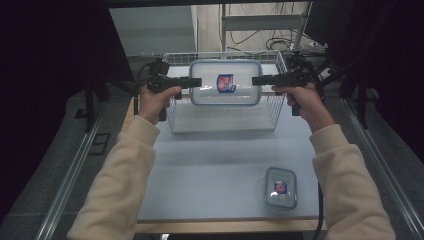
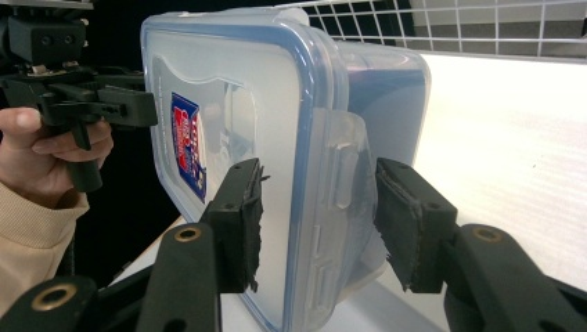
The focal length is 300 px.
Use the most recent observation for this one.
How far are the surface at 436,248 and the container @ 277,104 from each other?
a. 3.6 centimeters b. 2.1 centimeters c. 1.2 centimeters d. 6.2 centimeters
d. 6.2 centimeters
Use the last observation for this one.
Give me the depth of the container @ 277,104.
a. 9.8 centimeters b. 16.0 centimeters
a. 9.8 centimeters
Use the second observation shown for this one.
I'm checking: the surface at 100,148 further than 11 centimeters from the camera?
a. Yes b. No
a. Yes
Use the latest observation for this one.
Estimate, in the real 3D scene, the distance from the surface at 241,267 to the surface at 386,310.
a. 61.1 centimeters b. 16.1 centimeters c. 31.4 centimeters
c. 31.4 centimeters
